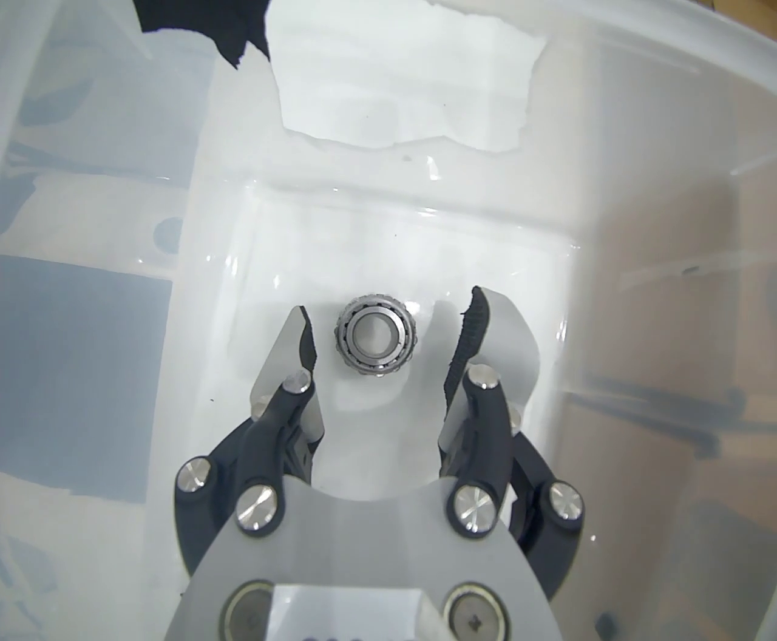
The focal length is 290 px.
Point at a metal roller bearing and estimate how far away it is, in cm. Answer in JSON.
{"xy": [376, 343], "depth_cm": 12.8}
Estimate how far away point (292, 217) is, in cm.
14.3
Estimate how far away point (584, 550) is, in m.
0.107
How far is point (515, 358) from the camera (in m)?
0.091
